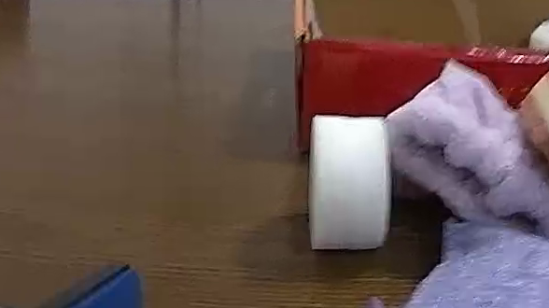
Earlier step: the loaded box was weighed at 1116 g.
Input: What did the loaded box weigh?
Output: 1116 g
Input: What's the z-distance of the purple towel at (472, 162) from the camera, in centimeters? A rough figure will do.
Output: 29
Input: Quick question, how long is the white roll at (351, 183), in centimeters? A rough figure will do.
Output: 6
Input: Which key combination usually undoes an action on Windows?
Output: Ctrl+Z
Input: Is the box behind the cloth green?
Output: No, the box is red.
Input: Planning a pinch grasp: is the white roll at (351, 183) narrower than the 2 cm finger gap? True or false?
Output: False.
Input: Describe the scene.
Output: A white roll-shaped object stands on a dark brown wooden surface, next to a crumpled pale purple cloth. A red open box is behind them, and part of a blue object shows at the lower left.
